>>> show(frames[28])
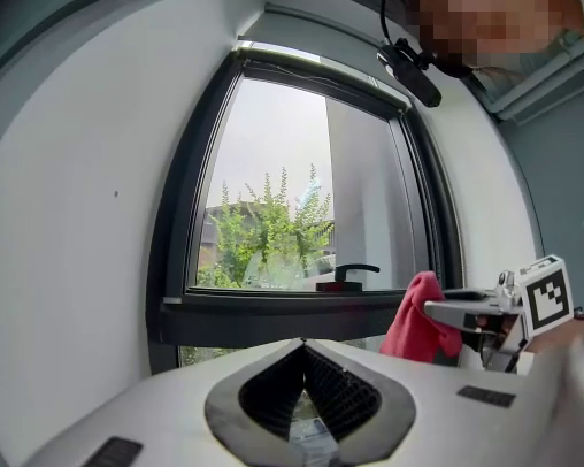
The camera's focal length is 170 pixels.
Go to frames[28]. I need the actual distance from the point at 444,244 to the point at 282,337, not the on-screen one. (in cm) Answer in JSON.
{"estimate_cm": 55.4}

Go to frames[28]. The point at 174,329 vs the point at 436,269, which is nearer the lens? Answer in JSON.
{"estimate": "point at 174,329"}

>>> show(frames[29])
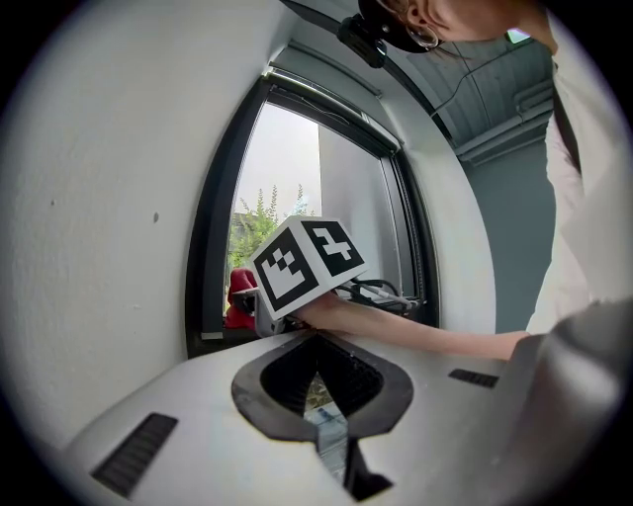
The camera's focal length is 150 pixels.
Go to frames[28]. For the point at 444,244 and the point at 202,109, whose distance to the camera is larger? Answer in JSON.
{"estimate": "point at 444,244"}

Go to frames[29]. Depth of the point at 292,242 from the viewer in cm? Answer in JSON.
{"estimate_cm": 10.9}

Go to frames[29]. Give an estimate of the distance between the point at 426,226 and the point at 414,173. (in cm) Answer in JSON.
{"estimate_cm": 29.6}

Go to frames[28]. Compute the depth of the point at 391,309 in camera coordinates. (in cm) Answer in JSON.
{"estimate_cm": 34.8}

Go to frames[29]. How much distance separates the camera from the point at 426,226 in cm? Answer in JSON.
{"estimate_cm": 55.4}

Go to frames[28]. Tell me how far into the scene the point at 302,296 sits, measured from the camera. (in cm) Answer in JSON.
{"estimate_cm": 32.7}

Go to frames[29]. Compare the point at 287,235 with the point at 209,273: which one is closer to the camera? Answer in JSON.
{"estimate": "point at 287,235"}

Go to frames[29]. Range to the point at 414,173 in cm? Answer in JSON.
{"estimate_cm": 61.6}

